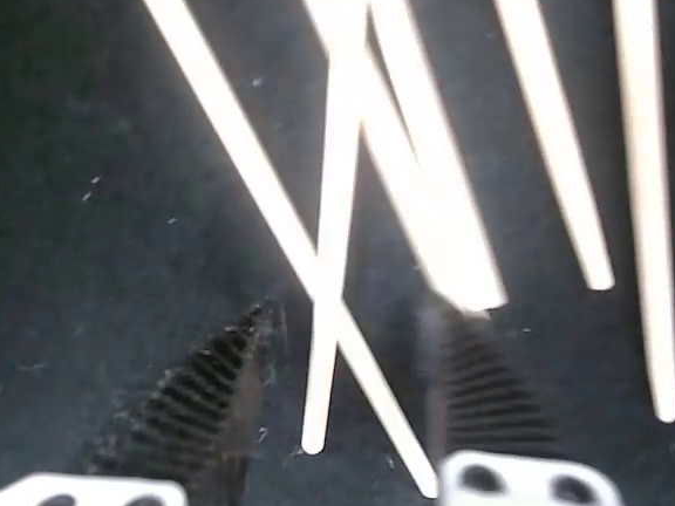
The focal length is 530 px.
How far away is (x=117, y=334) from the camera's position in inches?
5.18

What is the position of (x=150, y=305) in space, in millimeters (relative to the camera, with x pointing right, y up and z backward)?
(-45, -13, -127)

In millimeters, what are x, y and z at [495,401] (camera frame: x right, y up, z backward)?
(28, -26, -96)

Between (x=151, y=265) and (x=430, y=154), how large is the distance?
67 mm

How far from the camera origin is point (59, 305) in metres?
0.13

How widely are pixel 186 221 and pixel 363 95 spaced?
0.05 meters

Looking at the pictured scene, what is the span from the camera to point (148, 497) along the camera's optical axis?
75mm

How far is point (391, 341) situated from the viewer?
133 mm

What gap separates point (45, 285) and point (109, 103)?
4.8 cm

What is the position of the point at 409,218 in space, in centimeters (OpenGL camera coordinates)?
(1.6, 0.8, -11.7)

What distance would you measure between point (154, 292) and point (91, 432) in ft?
0.17

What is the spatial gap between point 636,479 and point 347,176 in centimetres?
12.5

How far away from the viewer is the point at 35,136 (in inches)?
4.21

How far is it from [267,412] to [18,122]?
3.60 inches

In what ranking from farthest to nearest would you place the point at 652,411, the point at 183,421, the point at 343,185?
the point at 652,411 > the point at 343,185 > the point at 183,421

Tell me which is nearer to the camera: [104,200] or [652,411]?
[104,200]

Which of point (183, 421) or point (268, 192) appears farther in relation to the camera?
point (268, 192)

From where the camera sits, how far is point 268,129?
4.23 inches

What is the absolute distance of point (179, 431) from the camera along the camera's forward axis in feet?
0.30

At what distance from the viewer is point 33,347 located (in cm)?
13.3

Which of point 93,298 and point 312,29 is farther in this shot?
point 93,298

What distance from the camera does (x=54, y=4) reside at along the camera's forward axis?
95 mm

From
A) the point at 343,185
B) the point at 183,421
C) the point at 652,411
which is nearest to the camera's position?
the point at 183,421
